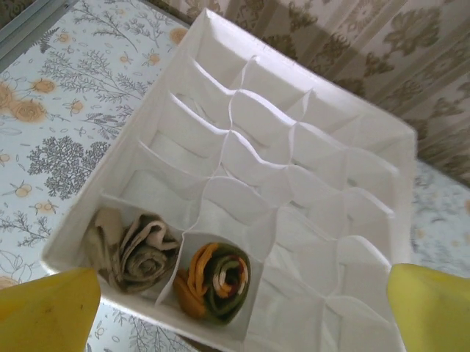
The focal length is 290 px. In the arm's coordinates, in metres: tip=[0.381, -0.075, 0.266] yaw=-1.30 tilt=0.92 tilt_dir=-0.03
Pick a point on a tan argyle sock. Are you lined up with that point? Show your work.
Tan argyle sock: at (139, 257)
Spot straight below the gripper: (170, 293)
Offset right in the picture: about -0.026 m
Offset up in the picture: about 0.028 m
Picture right, in the arm's axes = (cos(yaw), sin(yaw)) = (cos(-1.30), sin(-1.30)) = (0.267, -0.964)
Picture up, in the arm's axes = (-sin(yaw), cos(yaw)) = (0.964, 0.267)
Move = offset right * picture right + offset up * picture up = -0.026 * (0.267, -0.964) + 0.028 * (0.964, 0.267) = (0.020, 0.033) m
New position = tip + move = (0.381, -0.075) + (0.020, 0.033) = (0.401, -0.042) m
Distance to move = sqrt(0.020^2 + 0.033^2) = 0.039 m
Lined up (within 0.02 m)? 0.039 >= 0.02, so no
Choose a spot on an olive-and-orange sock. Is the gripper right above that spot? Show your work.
Olive-and-orange sock: at (217, 282)
Spot straight below the gripper: (170, 293)
Offset right in the picture: about 0.037 m
Offset up in the picture: about 0.009 m
Picture right, in the arm's axes = (cos(yaw), sin(yaw)) = (cos(-1.30), sin(-1.30)) = (0.267, -0.964)
Picture up, in the arm's axes = (-sin(yaw), cos(yaw)) = (0.964, 0.267)
Move = offset right * picture right + offset up * picture up = 0.037 * (0.267, -0.964) + 0.009 * (0.964, 0.267) = (0.019, -0.033) m
New position = tip + move = (0.381, -0.075) + (0.019, -0.033) = (0.400, -0.108) m
Distance to move = sqrt(0.019^2 + (-0.033)^2) = 0.038 m
Lined up (within 0.02 m)? 0.038 >= 0.02, so no
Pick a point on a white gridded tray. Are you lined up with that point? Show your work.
White gridded tray: at (330, 169)
Spot straight below the gripper: (170, 293)
Offset right in the picture: about 0.186 m
Offset up in the picture: about 0.142 m
Picture right, in the arm's axes = (cos(yaw), sin(yaw)) = (cos(-1.30), sin(-1.30)) = (0.267, -0.964)
Picture up, in the arm's axes = (-sin(yaw), cos(yaw)) = (0.964, 0.267)
Move = offset right * picture right + offset up * picture up = 0.186 * (0.267, -0.964) + 0.142 * (0.964, 0.267) = (0.187, -0.141) m
New position = tip + move = (0.381, -0.075) + (0.187, -0.141) = (0.568, -0.216) m
Distance to move = sqrt(0.187^2 + (-0.141)^2) = 0.234 m
Lined up (within 0.02 m)? 0.234 >= 0.02, so no
